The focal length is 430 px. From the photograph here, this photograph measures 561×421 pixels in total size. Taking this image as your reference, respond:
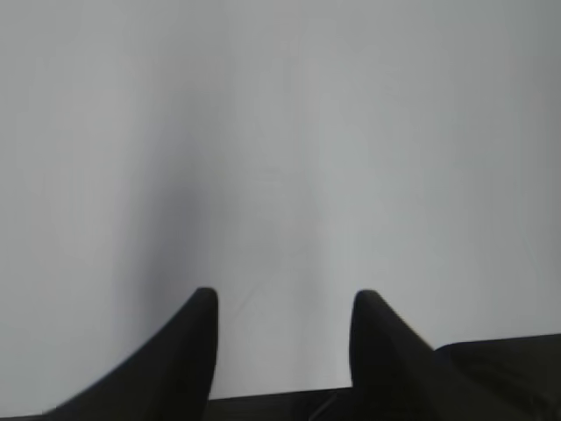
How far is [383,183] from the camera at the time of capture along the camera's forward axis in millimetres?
373

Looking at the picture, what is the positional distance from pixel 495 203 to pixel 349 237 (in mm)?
127

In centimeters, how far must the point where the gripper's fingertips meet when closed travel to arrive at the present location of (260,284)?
23.5

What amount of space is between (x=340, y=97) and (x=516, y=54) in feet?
0.556

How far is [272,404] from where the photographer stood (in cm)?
32.4

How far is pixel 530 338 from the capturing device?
33.7 centimetres

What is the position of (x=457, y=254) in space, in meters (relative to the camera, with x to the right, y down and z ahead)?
(0.145, 0.048, 0.355)

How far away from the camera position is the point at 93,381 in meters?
0.332

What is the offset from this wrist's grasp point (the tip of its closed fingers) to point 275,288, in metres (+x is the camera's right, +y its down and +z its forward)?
(-0.006, 0.044, 0.229)

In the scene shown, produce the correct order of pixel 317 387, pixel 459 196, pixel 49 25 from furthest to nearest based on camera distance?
pixel 49 25 > pixel 459 196 > pixel 317 387

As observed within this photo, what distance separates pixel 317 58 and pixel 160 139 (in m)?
0.163

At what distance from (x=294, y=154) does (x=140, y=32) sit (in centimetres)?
19.2

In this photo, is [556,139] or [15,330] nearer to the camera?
[15,330]

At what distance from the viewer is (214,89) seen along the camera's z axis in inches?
15.67

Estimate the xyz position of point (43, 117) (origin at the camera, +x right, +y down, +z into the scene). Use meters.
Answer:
(-0.213, -0.070, 0.391)

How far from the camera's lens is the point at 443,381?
0.077 m

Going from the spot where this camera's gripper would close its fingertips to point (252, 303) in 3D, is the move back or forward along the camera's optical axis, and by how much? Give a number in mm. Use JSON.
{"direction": "forward", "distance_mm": 227}

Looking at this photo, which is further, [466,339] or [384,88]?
[384,88]

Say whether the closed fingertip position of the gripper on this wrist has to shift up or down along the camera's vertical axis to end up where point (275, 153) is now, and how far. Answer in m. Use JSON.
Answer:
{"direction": "up", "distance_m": 0.069}

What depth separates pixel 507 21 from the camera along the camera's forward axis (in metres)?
0.413

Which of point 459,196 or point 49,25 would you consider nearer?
point 459,196

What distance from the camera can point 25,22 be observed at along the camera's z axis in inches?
16.40

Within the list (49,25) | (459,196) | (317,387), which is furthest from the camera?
(49,25)

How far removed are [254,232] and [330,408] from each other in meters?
0.145

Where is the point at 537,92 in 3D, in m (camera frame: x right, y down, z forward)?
(0.233, -0.094, 0.394)

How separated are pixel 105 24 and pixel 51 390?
32.3 cm

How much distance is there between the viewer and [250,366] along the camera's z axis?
0.334 m
